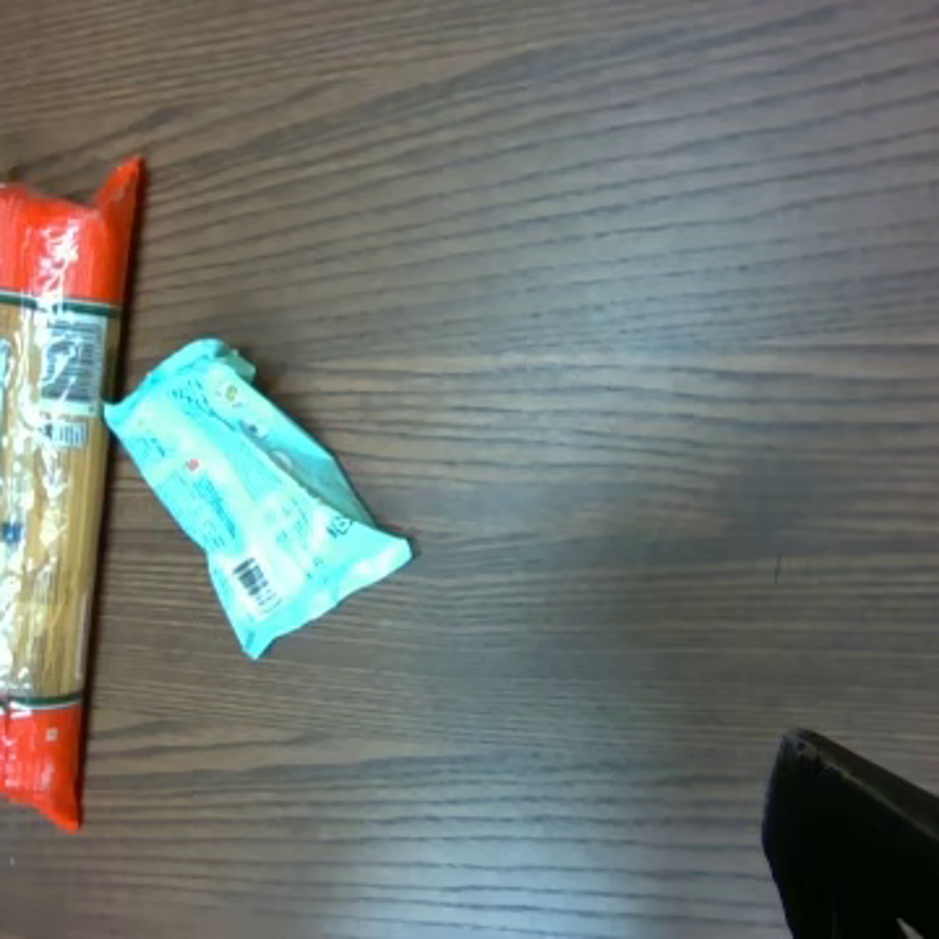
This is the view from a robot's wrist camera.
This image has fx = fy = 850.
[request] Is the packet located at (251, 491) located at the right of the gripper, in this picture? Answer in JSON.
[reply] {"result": false}
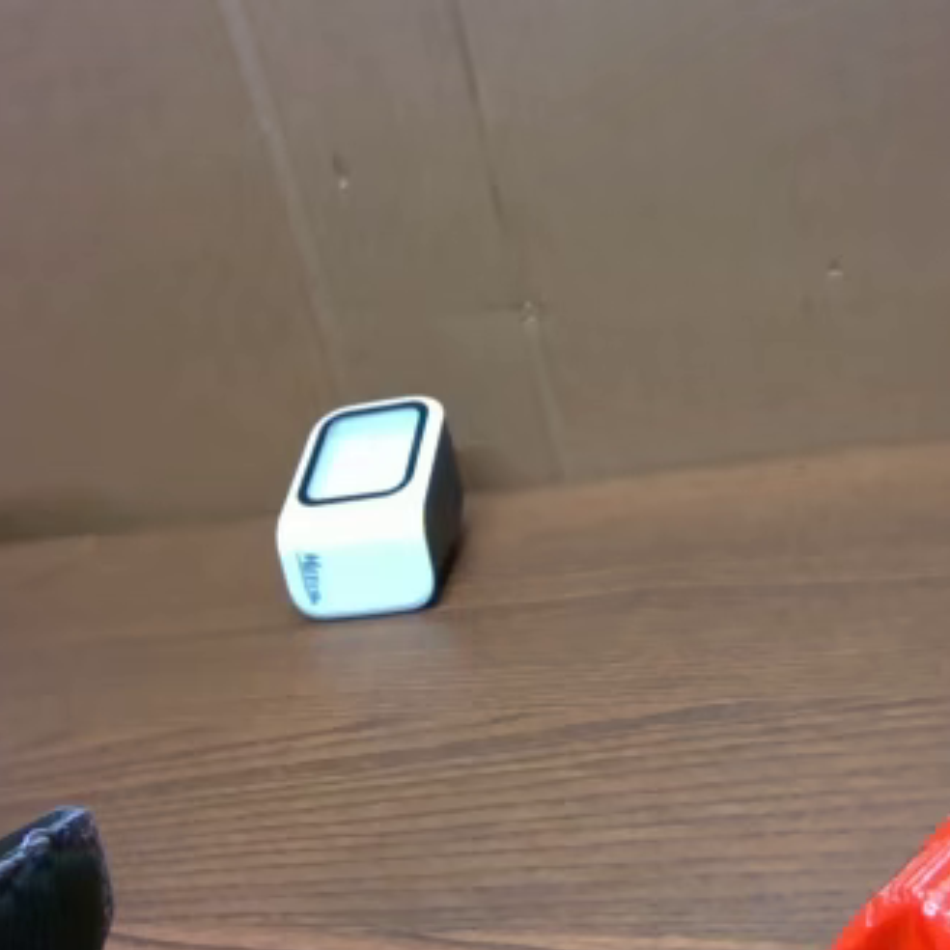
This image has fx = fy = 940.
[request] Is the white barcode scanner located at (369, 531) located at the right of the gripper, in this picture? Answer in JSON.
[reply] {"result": false}
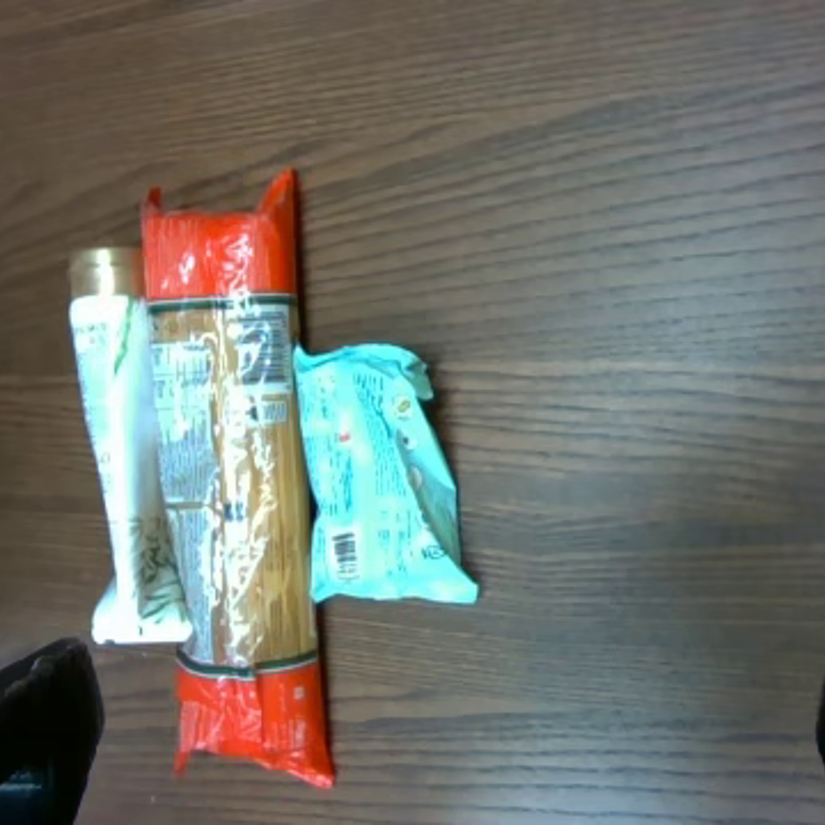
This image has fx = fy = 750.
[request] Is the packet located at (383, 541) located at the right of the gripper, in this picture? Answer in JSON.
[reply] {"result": false}
